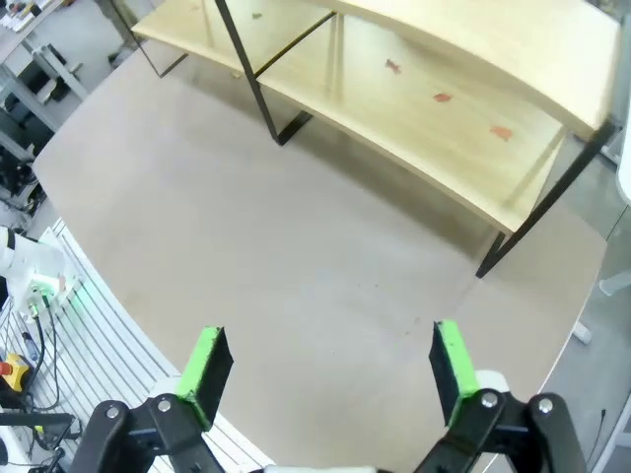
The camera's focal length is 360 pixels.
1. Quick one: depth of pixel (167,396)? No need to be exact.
9 cm
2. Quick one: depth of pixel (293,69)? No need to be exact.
46 cm
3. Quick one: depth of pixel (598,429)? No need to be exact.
101 cm
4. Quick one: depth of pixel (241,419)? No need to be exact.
47 cm
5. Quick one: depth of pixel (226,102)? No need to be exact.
67 cm
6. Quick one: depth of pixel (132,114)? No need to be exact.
71 cm
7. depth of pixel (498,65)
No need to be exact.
20 cm
